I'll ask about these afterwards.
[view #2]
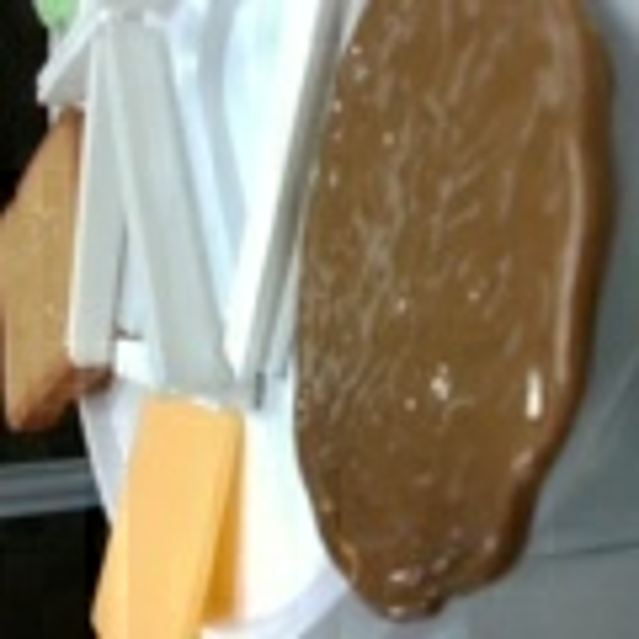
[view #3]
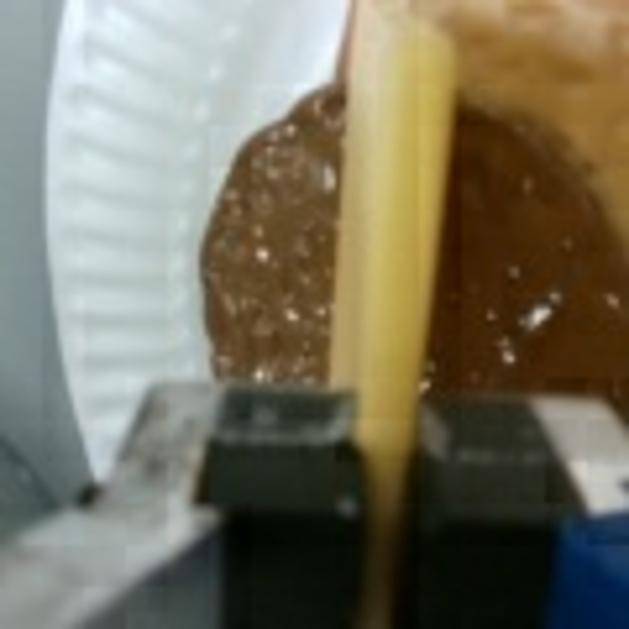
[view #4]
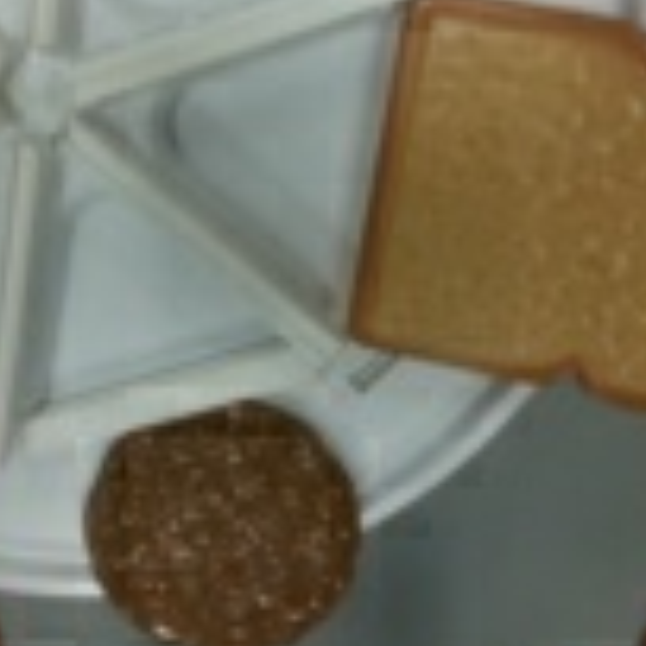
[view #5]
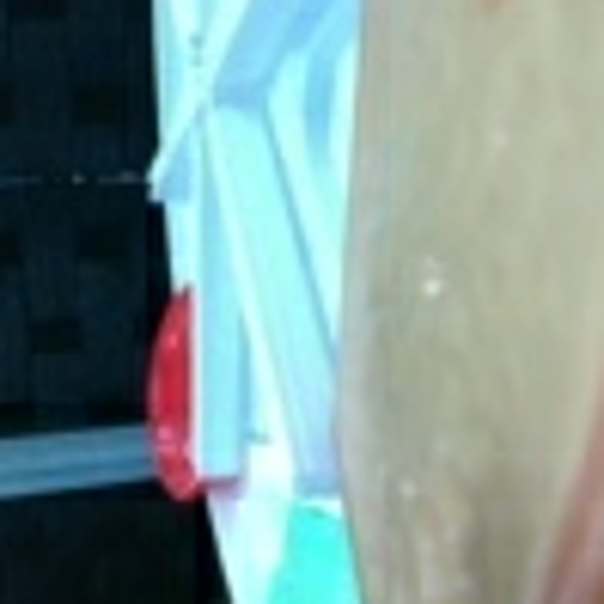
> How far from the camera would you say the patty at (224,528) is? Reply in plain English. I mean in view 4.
Maybe 25.4 cm.
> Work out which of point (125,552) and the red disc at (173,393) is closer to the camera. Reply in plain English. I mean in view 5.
The red disc at (173,393) is closer.
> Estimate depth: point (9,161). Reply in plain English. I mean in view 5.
Approximately 65.6 cm.
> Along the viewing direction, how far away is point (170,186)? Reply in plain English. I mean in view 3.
15.1 cm, roughly.
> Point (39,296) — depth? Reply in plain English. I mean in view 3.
Approximately 20.2 cm.
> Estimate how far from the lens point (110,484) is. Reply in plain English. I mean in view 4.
25.3 cm, roughly.
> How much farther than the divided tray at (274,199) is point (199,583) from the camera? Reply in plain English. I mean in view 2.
My estimate is 3.6 cm.
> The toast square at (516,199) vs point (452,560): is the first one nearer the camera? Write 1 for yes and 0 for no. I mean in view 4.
1
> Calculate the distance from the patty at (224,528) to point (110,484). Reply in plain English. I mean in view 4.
I'd say 3.2 cm.
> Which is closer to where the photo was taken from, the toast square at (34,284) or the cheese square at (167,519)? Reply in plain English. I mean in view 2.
Looks like the cheese square.
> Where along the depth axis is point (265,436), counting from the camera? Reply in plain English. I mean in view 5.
Estimated at 20.9 cm.
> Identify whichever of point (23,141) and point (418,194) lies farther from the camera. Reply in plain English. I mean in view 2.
Point (23,141), it's more distant.
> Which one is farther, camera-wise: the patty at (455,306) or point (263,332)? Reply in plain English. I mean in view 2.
Point (263,332).
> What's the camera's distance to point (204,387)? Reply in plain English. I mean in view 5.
Roughly 21.1 cm.
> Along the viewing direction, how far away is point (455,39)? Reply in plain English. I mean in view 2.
Roughly 7.6 cm.
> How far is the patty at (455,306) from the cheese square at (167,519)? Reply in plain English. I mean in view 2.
Close to 11.7 cm.
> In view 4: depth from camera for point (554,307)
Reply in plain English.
The camera is 21.8 cm from point (554,307).
